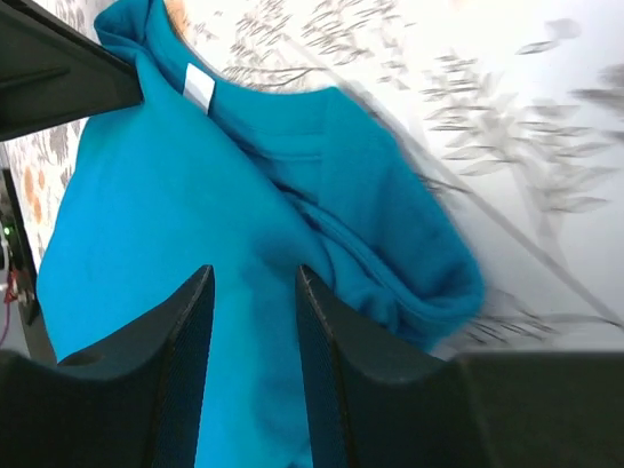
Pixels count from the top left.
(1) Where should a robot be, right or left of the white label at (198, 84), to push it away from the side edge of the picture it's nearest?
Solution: left
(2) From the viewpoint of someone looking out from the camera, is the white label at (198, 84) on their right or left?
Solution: left
